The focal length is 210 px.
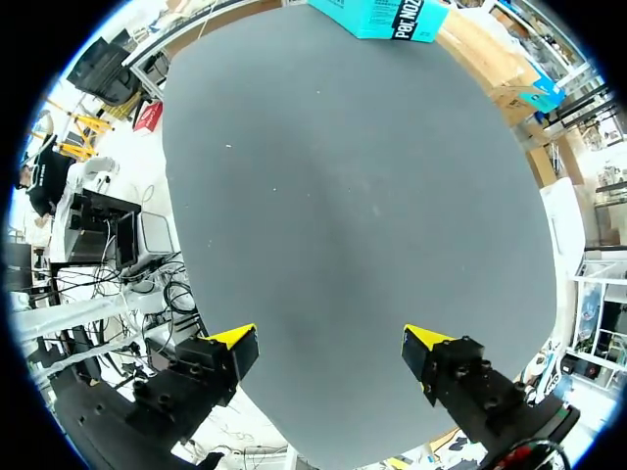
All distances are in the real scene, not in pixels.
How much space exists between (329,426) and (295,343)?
167 millimetres

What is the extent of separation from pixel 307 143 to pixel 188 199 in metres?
0.187

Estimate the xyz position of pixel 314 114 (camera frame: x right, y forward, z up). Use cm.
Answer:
(-1.7, 25.1, 19.7)

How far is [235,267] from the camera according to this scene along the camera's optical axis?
0.793 ft

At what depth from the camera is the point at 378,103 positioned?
0.254 meters

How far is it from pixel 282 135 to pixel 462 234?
292 mm

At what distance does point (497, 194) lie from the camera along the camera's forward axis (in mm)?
257

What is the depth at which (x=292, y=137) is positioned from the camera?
24.9 centimetres

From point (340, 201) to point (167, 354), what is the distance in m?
0.975

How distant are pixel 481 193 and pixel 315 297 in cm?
30.2

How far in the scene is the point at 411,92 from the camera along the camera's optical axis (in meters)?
0.258

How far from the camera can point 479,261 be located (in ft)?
0.823

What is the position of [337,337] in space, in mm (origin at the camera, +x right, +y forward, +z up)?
(13, 242, -110)

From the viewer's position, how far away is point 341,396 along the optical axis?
0.786ft

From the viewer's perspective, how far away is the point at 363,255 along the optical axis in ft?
0.808

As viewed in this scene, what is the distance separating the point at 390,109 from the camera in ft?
0.835

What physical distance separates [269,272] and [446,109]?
1.314ft

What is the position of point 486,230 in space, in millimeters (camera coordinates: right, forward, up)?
(252, 253, 30)
